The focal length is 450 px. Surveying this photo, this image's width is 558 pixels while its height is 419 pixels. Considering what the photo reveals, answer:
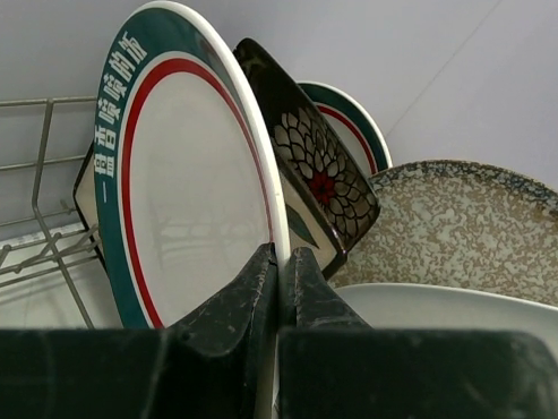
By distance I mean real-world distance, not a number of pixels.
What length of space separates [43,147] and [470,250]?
344 millimetres

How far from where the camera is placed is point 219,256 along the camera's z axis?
0.677 feet

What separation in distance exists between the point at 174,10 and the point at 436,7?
0.455 metres

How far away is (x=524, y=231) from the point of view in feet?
1.033

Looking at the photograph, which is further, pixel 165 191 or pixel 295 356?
pixel 165 191

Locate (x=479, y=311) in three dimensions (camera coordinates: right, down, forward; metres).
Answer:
(0.132, 0.067, 0.285)

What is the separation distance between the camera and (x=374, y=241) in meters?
0.379

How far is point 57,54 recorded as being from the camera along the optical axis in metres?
0.303

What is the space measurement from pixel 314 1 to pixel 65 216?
30.6cm

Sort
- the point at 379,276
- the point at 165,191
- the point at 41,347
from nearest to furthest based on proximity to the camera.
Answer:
the point at 41,347 < the point at 165,191 < the point at 379,276

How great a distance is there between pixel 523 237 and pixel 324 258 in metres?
0.171

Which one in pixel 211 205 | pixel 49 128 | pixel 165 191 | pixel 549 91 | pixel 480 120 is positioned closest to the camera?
pixel 211 205

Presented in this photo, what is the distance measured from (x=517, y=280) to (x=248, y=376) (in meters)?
0.316

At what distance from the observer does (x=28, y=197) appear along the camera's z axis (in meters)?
0.394

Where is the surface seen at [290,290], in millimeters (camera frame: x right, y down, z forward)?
(3, 19, 104)

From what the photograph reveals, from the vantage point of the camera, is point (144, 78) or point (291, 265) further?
point (144, 78)

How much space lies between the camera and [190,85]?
0.188 metres

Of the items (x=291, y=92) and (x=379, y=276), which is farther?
(x=379, y=276)

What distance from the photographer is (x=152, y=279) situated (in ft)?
0.845

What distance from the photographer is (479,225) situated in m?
0.331

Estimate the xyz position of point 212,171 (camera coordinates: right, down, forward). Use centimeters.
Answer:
(-2.9, -1.6, 19.5)

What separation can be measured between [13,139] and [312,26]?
10.95 inches

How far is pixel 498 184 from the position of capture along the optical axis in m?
0.310
